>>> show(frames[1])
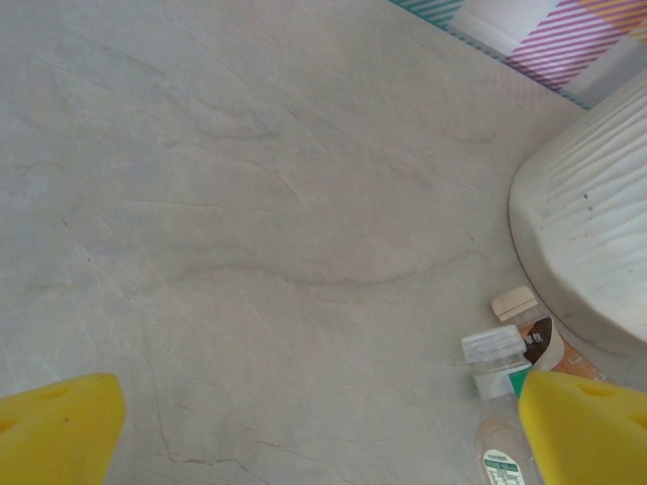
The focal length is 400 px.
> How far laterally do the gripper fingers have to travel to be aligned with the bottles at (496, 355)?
0.122 meters right
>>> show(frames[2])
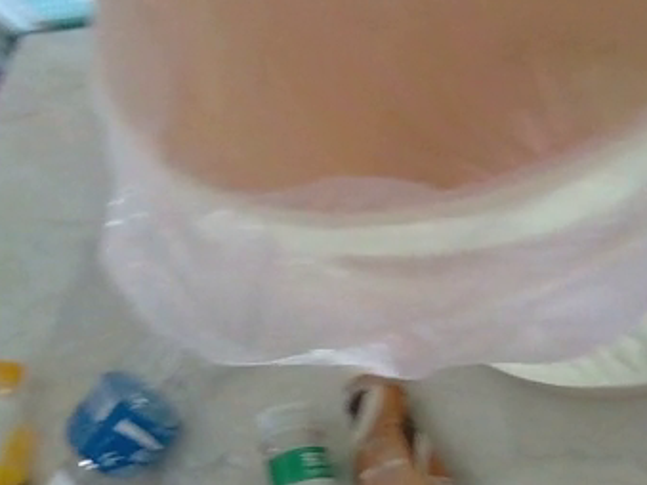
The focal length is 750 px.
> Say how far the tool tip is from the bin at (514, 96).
0.421 meters
